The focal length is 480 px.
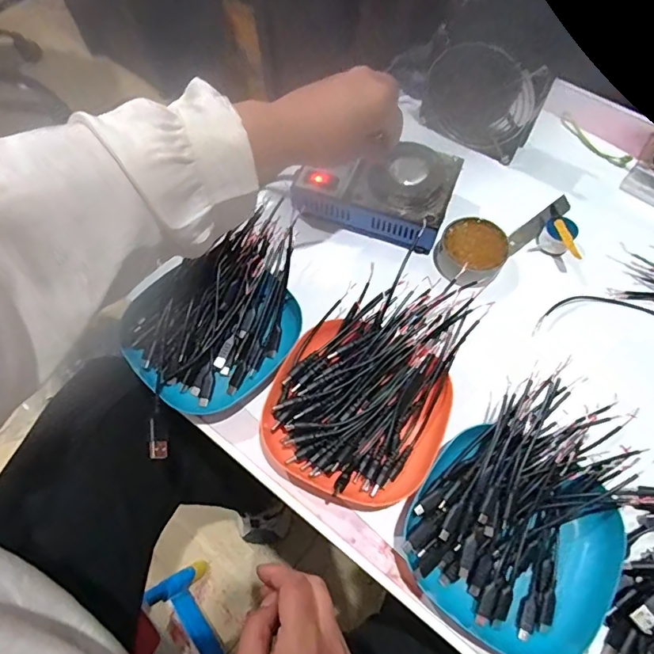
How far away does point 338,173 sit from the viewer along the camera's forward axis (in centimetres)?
47.1

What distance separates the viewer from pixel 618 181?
521 mm

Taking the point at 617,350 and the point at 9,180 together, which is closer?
the point at 9,180

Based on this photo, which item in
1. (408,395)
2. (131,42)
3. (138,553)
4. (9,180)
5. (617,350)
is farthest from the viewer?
(131,42)

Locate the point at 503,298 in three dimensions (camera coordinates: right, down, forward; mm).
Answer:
(169, -28, 457)

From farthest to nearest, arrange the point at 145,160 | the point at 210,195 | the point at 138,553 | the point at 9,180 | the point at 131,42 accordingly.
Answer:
the point at 131,42 > the point at 138,553 > the point at 210,195 > the point at 145,160 > the point at 9,180

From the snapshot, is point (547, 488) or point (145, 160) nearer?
point (145, 160)

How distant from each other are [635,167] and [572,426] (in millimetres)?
326

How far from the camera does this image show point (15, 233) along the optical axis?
0.281m

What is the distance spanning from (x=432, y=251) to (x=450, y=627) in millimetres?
321

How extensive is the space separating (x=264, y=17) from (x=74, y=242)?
2.668ft

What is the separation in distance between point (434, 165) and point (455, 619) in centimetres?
38.4

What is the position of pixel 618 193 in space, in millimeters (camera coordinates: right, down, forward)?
(315, -144, 516)

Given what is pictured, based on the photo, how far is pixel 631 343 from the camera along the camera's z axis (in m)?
0.431

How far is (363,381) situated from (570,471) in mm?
167

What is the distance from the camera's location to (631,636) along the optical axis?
1.055ft

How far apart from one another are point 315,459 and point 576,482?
0.637 ft

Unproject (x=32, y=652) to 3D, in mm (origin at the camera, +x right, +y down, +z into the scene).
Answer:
(-143, 158, 232)

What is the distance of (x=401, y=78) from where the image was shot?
1.894 ft

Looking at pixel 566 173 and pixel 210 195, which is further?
pixel 566 173

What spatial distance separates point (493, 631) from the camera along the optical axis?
32.7cm

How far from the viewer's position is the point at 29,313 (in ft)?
1.016

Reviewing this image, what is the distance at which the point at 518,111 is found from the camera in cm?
48.8
